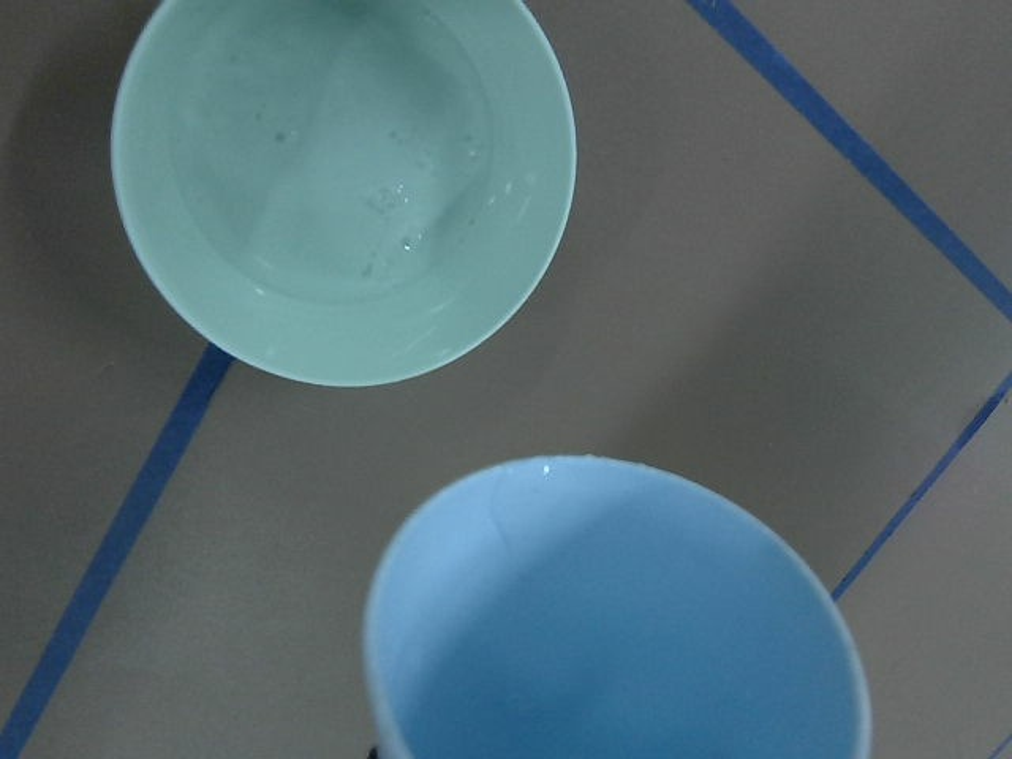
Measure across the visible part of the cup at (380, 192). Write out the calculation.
Real size ≈ 12.1 cm
Edge pixels: (116, 192), (571, 192)
Size in the image = 571 - 116 = 455 px
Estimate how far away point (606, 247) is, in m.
0.278
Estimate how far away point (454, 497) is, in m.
0.142
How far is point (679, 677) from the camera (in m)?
0.152
